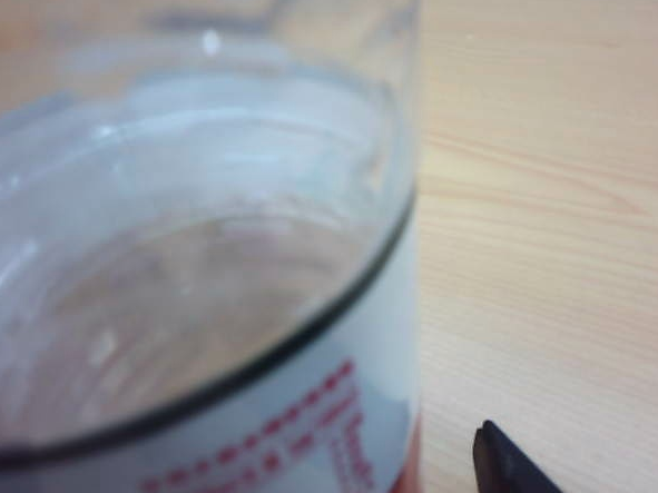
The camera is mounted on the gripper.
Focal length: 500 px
Query: How far off is the surface at (619, 233) from whoever took this picture?
Result: It's roughly 22.1 centimetres from the lens.
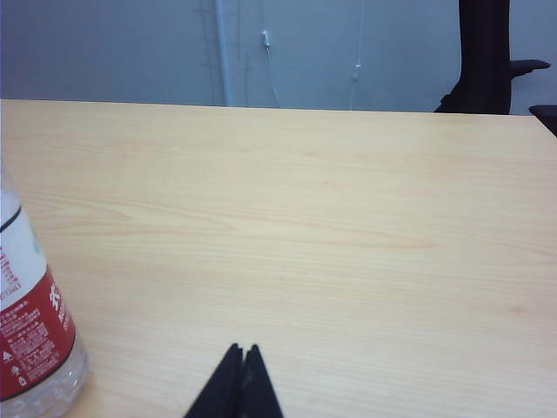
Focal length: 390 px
Query: How far off is the surface at (477, 326) from whoever took this picture?
Result: It's roughly 28.7 centimetres from the lens.
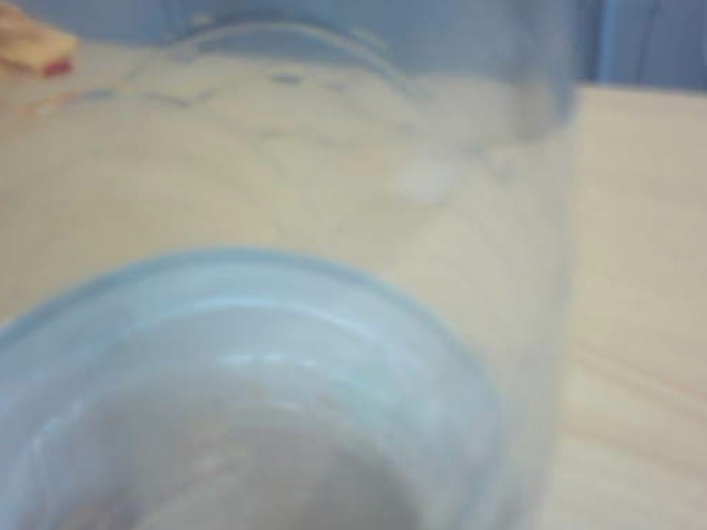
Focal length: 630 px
Query: How far off is the surface at (583, 59) from whoever took this picture?
Result: It's roughly 173.8 centimetres from the lens.
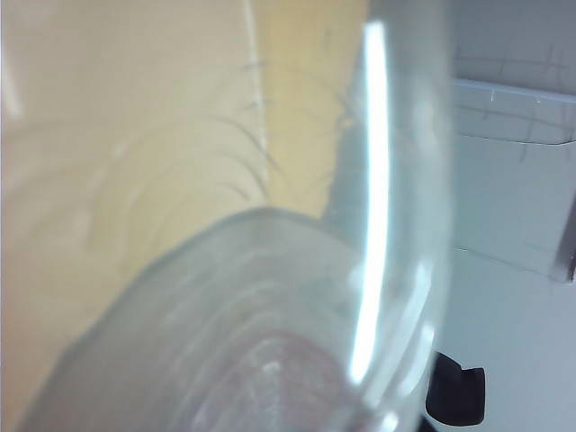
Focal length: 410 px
Query: How far off is the surface at (540, 194) from whoever took this picture?
Result: It's roughly 151.6 centimetres from the lens.
